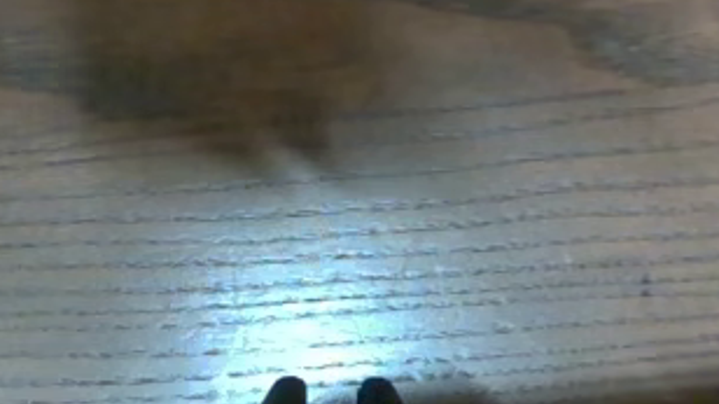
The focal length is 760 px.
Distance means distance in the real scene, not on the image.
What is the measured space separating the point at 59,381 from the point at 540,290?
8.5 centimetres

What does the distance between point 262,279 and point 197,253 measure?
1.2cm

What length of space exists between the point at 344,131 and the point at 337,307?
0.102ft

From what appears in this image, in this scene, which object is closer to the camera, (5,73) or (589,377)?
(5,73)

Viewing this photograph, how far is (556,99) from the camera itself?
4.96 inches

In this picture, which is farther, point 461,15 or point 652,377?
point 652,377

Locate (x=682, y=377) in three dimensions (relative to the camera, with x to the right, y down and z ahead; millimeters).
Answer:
(60, 32, 145)

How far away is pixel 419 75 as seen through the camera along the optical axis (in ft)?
0.401

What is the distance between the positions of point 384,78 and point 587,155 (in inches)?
1.47

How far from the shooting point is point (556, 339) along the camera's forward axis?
14.0cm

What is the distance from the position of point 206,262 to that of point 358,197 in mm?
28

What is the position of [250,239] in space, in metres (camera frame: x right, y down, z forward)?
(-0.018, 0.006, 0.127)

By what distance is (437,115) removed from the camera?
0.409 ft

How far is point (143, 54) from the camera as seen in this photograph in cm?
11.6

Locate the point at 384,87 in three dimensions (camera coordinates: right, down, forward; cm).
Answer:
(0.4, -1.9, 12.2)

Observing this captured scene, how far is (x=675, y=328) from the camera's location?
0.142 meters

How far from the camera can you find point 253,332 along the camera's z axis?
0.133m

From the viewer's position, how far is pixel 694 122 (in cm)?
13.0

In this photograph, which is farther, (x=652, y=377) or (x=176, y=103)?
(x=652, y=377)

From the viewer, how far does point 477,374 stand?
14.0 cm

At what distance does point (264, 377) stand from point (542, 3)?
0.079 metres
